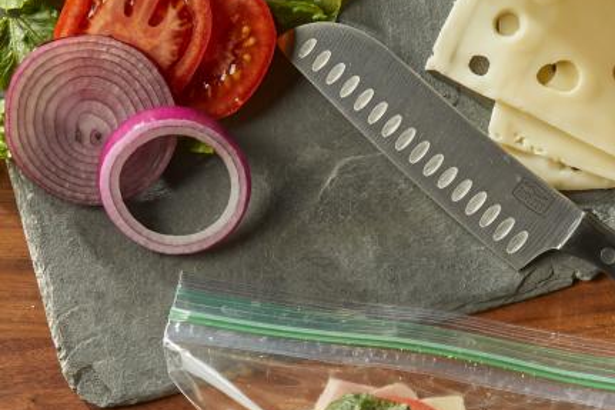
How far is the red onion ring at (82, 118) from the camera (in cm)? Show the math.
Edge pixels: (5, 104), (174, 104)
Physical span ≈ 6.0 cm
Span in pixels = 174 - 5 = 169 px
Focal length ≈ 2150 px
Distance from the camera = focal length * physical span / span in pixels = 2150 * 6.0 / 169 = 76.3 cm
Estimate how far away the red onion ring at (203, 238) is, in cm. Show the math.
Edge pixels: (97, 182), (251, 182)
Physical span ≈ 5.5 cm
Span in pixels = 251 - 97 = 154 px
Distance from the camera = focal length * physical span / span in pixels = 2150 * 5.5 / 154 = 76.8 cm
